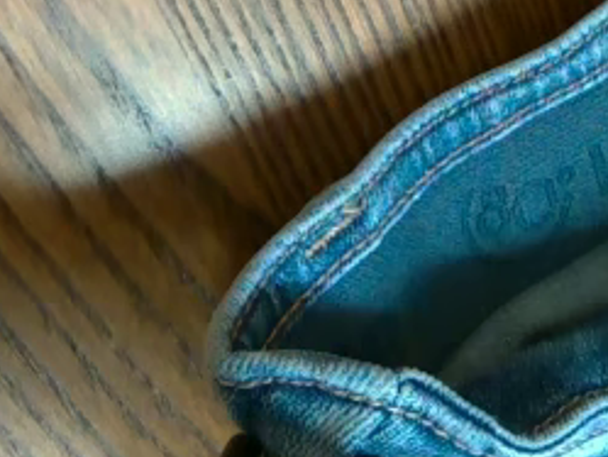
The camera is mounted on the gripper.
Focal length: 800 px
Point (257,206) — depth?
About 5.1 inches.
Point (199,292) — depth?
About 5.1 inches.
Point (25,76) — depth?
About 4.4 inches.
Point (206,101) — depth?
About 4.8 inches.
